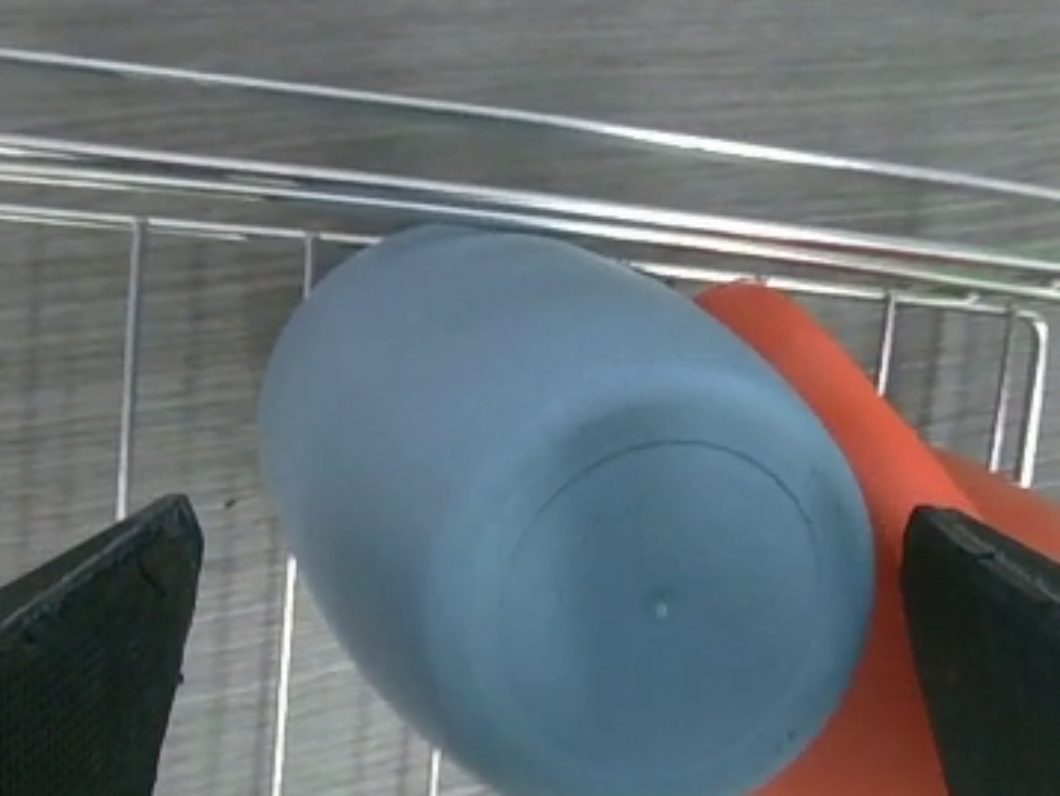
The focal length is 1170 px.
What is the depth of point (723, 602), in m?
0.122
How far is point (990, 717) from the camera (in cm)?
12.1
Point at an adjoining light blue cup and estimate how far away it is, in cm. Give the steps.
Position in the image: (575, 528)
Edges: (397, 708), (723, 328)
Size in the image = √((723 − 397)² + (708 − 328)²) = 501 px
True size ≈ 5.5 cm
Depth = focal length × true size / size in the image = 1170 × 5.5 / 501 = 12.8 cm
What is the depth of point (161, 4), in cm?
21.8
